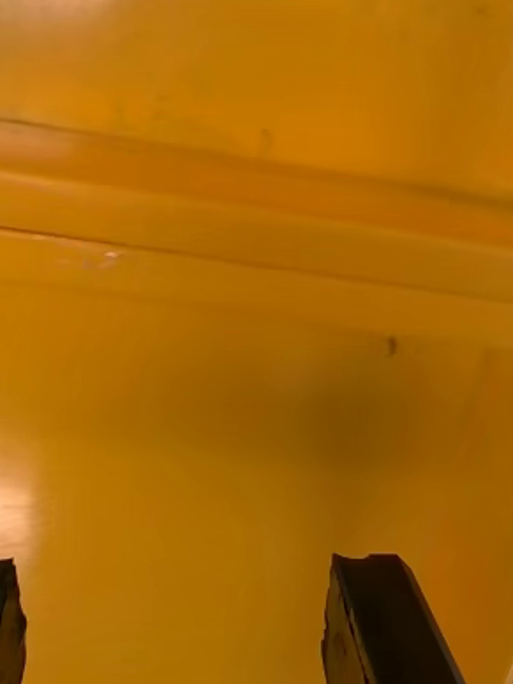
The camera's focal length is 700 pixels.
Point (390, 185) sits 10.0 in from the camera.
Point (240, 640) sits 13.1 in from the camera.
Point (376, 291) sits 7.8 in from the camera.
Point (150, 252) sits 7.2 in from the camera.
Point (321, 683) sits 13.8 in from the camera.
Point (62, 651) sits 12.5 in from the camera.
